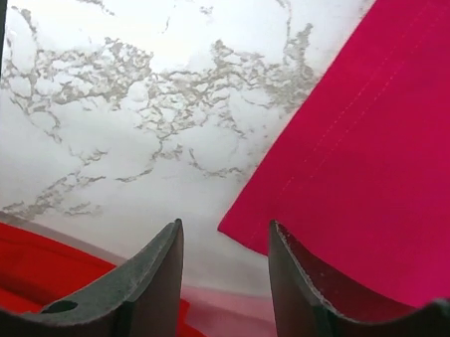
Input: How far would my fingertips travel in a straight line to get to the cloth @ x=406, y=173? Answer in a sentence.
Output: Distance from the claw tips to the cloth @ x=406, y=173 is estimated at 8.1 centimeters.
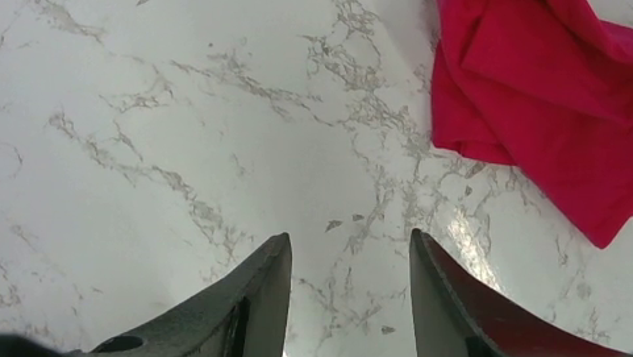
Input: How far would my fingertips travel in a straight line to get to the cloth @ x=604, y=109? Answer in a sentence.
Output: Distance from the claw tips to the cloth is estimated at 27.9 centimeters.
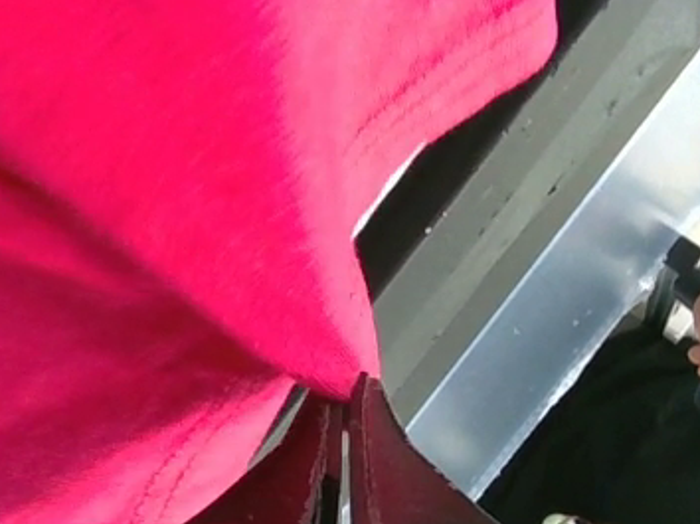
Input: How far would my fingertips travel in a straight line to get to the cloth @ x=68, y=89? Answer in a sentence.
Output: Distance from the claw tips to the cloth @ x=68, y=89 is estimated at 8.2 centimeters.
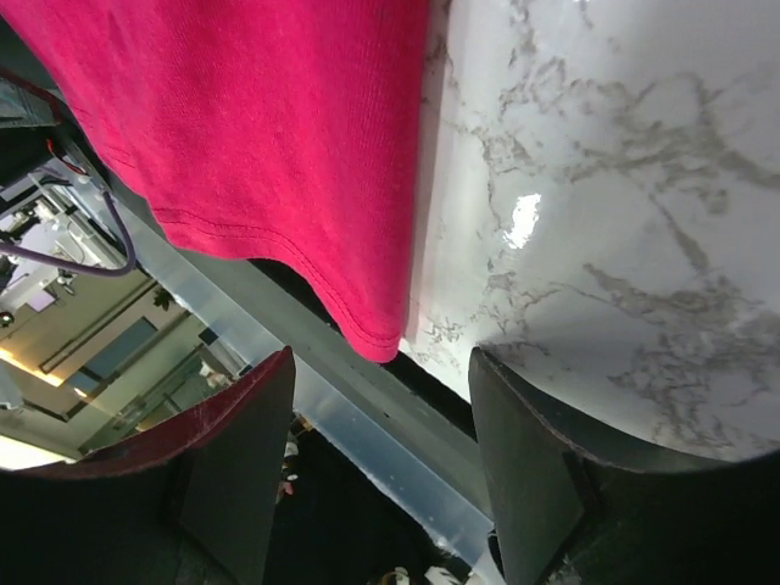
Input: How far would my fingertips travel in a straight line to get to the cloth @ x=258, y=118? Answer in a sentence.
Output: Distance from the claw tips to the cloth @ x=258, y=118 is estimated at 7.8 centimeters.
